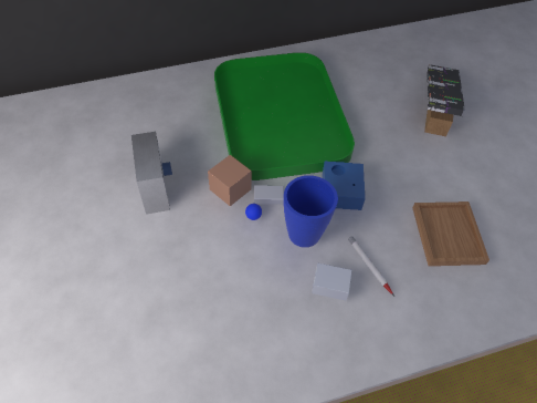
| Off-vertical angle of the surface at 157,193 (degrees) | 0 |
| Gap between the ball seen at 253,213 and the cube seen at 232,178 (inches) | 1.1 |
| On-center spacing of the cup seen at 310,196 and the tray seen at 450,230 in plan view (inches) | 9.5 |
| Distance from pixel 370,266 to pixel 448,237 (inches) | 5.8 |
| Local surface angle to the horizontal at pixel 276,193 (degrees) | 1 |
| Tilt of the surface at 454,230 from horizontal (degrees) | 0 |
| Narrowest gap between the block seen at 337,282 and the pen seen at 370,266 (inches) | 1.4 |
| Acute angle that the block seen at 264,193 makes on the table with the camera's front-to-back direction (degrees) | 87 |
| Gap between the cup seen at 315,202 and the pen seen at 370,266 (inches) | 1.7 |
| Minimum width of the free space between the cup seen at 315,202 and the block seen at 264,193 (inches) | 1.5 |
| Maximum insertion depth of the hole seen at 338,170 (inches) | 0.4 |
